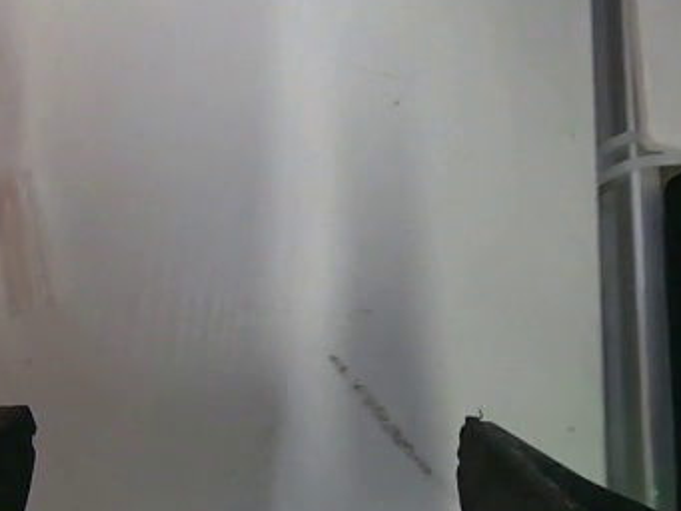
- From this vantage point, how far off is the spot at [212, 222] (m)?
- 0.204 m
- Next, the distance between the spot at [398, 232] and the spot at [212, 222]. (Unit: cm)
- 5.3 cm
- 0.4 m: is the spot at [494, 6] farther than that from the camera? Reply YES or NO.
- NO
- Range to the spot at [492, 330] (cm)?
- 22.5 cm
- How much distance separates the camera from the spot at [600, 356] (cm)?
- 23.6 cm
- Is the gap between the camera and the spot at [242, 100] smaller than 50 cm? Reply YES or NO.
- YES
